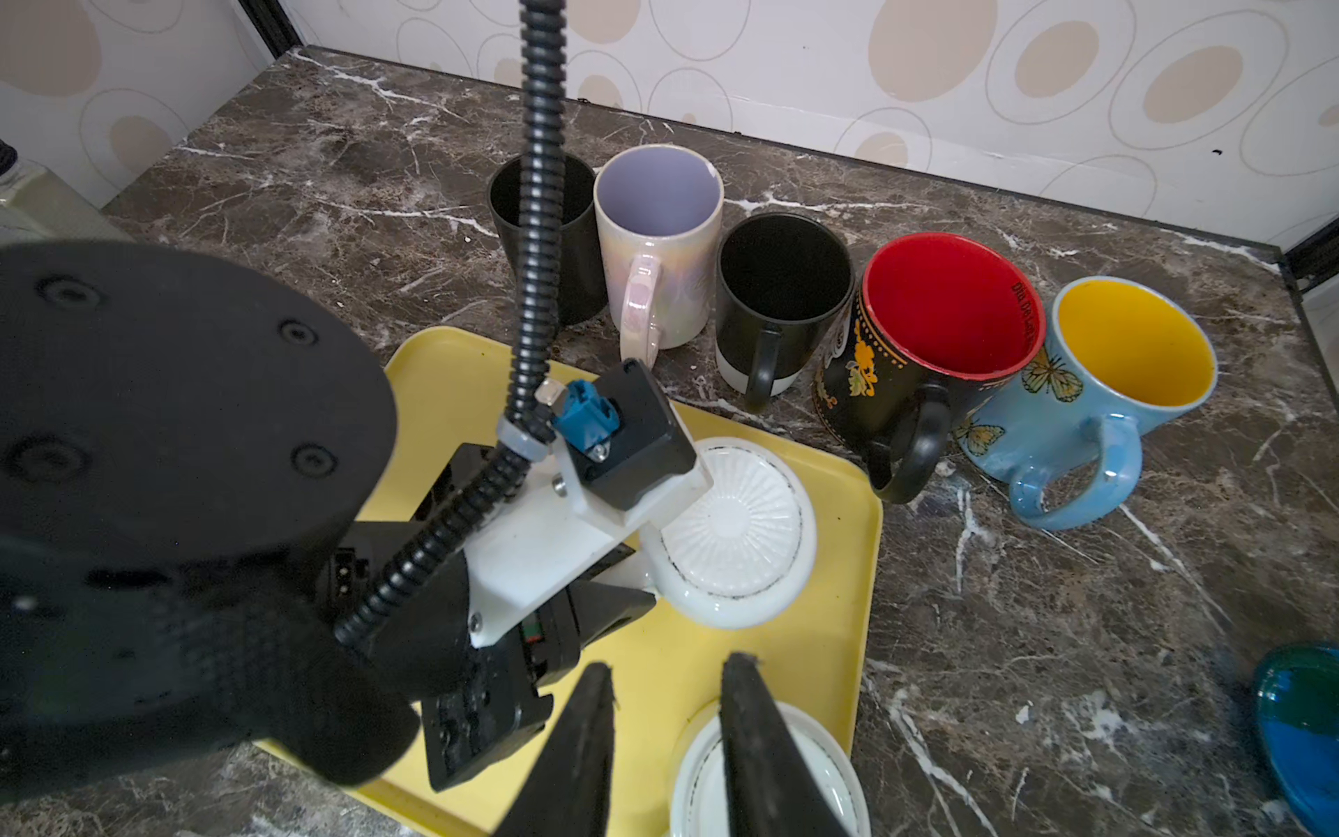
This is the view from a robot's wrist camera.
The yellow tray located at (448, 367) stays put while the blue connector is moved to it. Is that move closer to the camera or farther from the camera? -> Farther.
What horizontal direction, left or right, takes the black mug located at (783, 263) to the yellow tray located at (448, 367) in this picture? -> Left.
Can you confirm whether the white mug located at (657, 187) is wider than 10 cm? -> No.
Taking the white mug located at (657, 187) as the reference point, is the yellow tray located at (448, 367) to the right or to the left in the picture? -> Left.
